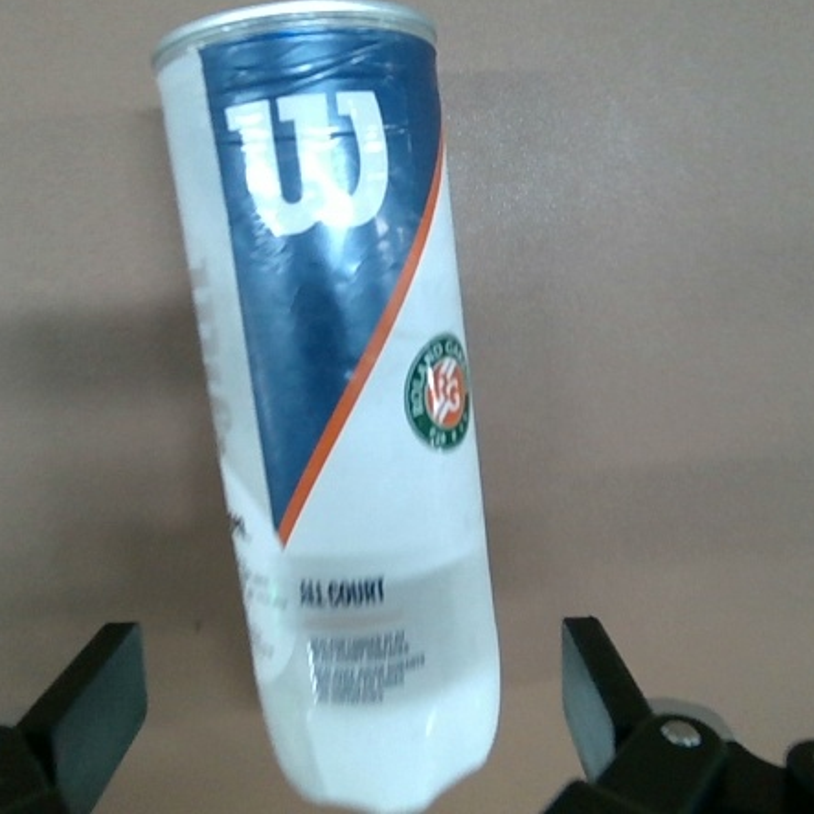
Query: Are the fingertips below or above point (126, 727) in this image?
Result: above
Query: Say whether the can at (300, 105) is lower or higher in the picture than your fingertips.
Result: higher
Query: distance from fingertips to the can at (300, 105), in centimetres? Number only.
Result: 12.1
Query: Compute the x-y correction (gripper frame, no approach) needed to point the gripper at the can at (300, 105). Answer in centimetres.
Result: 1.2 to the left / 12.0 up
